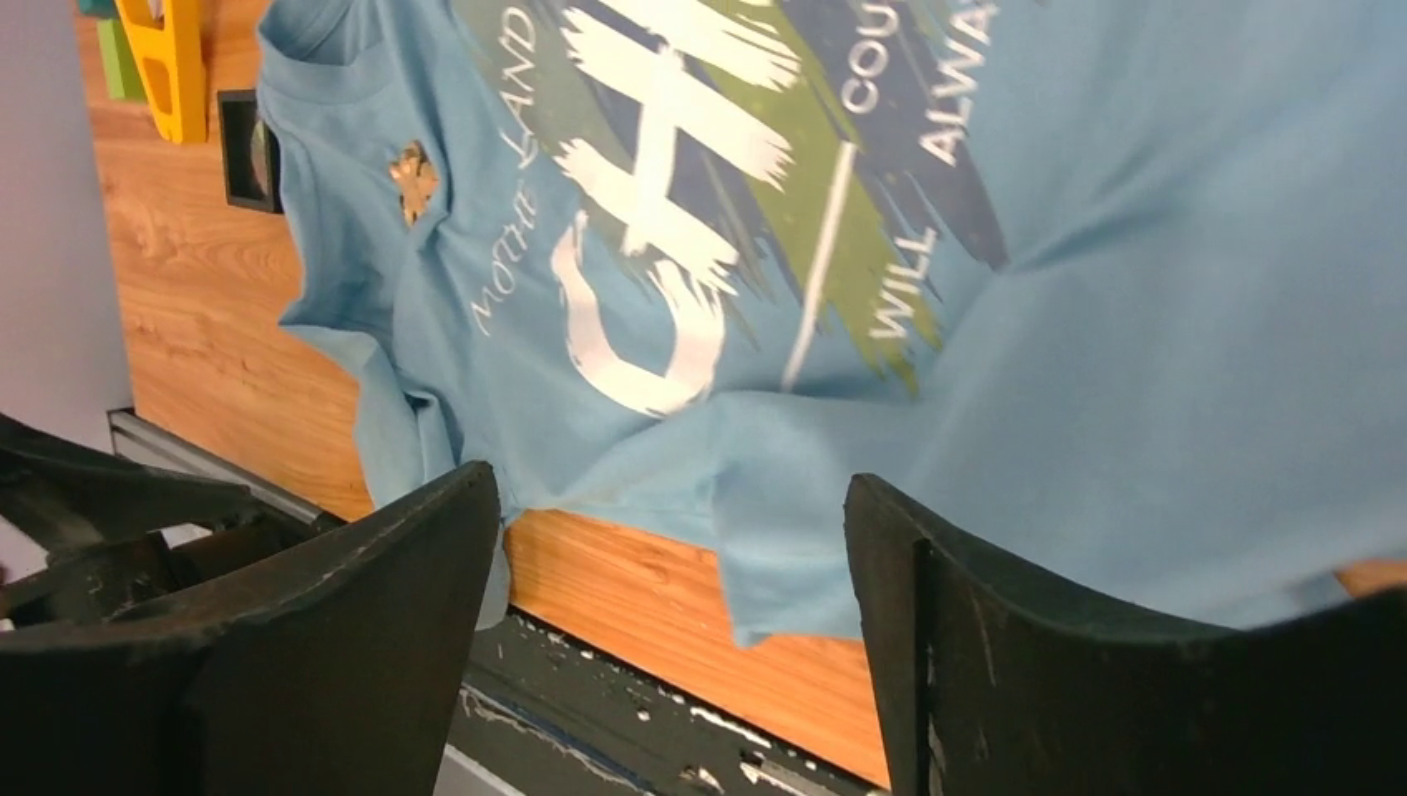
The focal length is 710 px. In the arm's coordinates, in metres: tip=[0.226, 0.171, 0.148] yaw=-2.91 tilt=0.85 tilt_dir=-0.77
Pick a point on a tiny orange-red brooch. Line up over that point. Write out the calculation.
Tiny orange-red brooch: at (410, 179)
Going straight down, the gripper lands at: (875, 382)
Offset right in the picture ≈ -0.252 m
Offset up in the picture ≈ 0.088 m
Picture right, in the arm's axes = (cos(yaw), sin(yaw)) = (cos(-2.91), sin(-2.91)) = (-0.973, -0.230)
Picture up, in the arm's axes = (-sin(yaw), cos(yaw)) = (0.230, -0.973)
Move = offset right · picture right + offset up · picture up = -0.252 · (-0.973, -0.230) + 0.088 · (0.230, -0.973) = (0.265, -0.028) m
Target = tip + move = (0.226, 0.171) + (0.265, -0.028) = (0.491, 0.143) m
Length of the move = √(0.265² + (-0.028)²) = 0.266 m
Lined up to begin with (within 0.02 m)? 0.266 ≥ 0.02, so no
